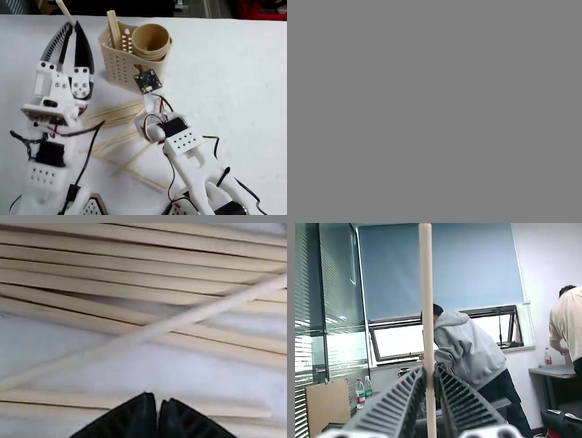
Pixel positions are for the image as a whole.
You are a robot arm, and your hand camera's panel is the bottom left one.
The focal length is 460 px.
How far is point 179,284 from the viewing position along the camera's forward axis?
188mm

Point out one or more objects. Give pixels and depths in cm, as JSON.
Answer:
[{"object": "loose chopsticks", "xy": [117, 278], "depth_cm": 19.1}]

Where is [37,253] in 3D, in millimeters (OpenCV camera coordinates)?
(-43, -31, 195)

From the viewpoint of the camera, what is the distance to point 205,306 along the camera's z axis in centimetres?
18.5

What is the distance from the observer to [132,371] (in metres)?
0.19

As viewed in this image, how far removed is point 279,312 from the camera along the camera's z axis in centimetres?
18.3

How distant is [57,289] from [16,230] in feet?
0.10

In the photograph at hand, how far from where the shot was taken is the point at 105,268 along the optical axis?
0.19 m

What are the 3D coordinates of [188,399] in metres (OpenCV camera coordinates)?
(0.018, 0.028, 0.185)

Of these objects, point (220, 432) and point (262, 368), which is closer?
point (220, 432)

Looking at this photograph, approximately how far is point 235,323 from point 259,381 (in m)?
0.03

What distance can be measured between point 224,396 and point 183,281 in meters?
0.05

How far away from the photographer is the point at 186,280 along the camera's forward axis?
0.618 feet

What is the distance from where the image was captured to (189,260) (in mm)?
189

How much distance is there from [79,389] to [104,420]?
67 mm

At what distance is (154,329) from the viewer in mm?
187

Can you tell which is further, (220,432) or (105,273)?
(105,273)

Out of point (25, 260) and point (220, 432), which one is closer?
point (220, 432)
